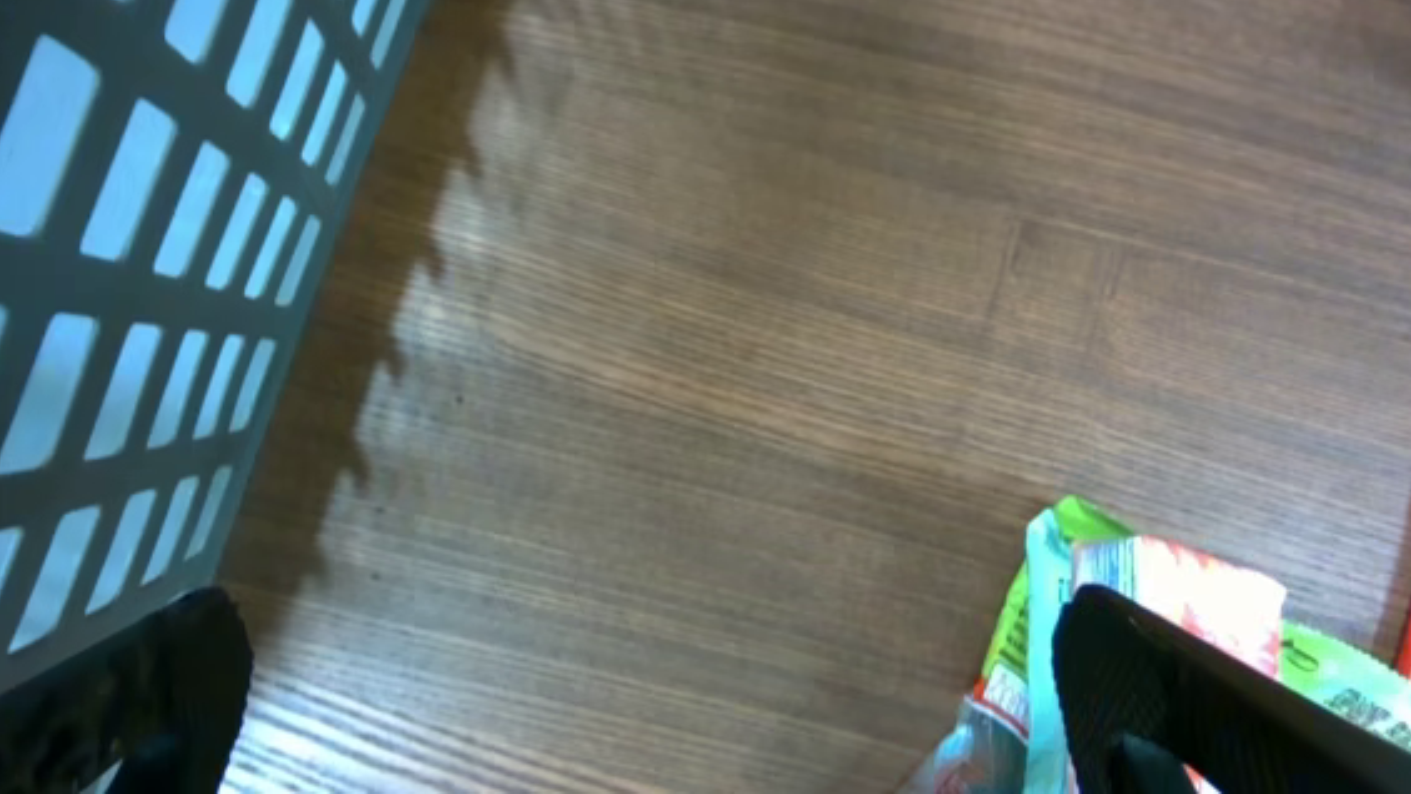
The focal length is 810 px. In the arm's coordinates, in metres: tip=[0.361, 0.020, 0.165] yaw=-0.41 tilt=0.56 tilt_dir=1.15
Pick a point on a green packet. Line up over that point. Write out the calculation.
Green packet: at (1334, 672)
Spot straight below the gripper: (649, 502)
Offset right in the picture ≈ 0.216 m
Offset up in the picture ≈ -0.050 m
Picture right, in the arm's axes = (cos(yaw), sin(yaw)) = (cos(-0.41), sin(-0.41)) = (0.917, -0.399)
Picture up, in the arm's axes = (-sin(yaw), cos(yaw)) = (0.399, 0.917)
Move = offset right × picture right + offset up × picture up = 0.216 × (0.917, -0.399) + (-0.050) × (0.399, 0.917) = (0.178, -0.132) m
New position = tip + move = (0.361, 0.020) + (0.178, -0.132) = (0.539, -0.112) m
Distance to move = √(0.178² + (-0.132)²) = 0.222 m
Lined up to begin with (within 0.02 m)? 0.222 ≥ 0.02, so no
